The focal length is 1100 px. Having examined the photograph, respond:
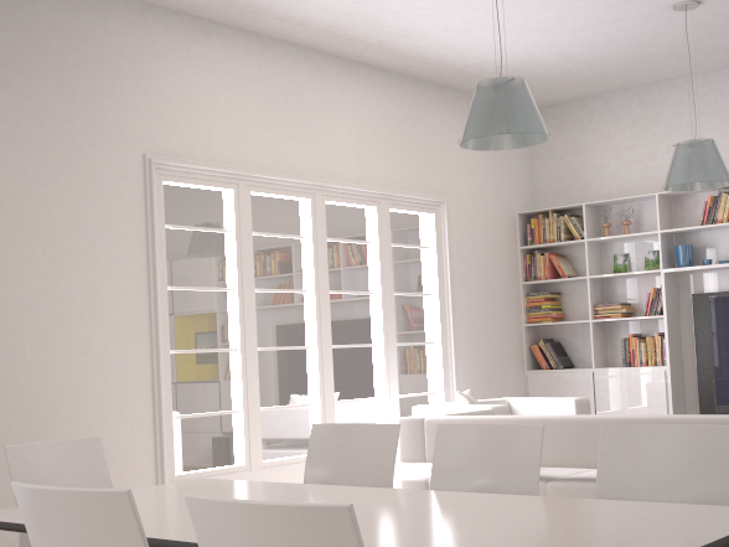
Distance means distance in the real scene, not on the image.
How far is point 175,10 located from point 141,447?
2.80 metres

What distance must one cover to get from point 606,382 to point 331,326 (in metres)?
2.90

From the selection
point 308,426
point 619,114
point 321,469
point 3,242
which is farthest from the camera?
point 619,114

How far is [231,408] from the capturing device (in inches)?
284

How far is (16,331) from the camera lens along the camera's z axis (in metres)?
5.89

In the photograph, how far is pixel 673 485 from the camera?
12.5 ft

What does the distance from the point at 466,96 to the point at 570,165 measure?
1313mm

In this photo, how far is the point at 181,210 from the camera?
702cm

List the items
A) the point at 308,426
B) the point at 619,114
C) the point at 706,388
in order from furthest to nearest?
the point at 619,114 → the point at 706,388 → the point at 308,426

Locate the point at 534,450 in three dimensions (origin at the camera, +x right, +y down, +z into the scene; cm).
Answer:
(63, 66, 415)

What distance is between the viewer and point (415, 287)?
9.04 meters

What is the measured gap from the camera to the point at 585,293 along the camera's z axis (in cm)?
1021

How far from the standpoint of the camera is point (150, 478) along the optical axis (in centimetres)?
655

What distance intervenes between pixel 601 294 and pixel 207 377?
14.3ft

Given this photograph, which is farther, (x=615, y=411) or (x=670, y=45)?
(x=615, y=411)

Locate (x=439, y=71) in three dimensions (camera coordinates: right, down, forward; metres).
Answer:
(0.60, -1.64, 9.06)

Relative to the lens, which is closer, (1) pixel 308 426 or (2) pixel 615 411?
(1) pixel 308 426

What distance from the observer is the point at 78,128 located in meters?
6.35

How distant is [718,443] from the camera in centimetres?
376

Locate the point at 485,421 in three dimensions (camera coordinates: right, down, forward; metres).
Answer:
(0.66, 0.81, 6.04)

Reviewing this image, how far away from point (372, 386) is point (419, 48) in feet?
8.46

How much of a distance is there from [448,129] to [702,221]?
2231 mm

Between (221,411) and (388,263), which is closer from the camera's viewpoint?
(221,411)
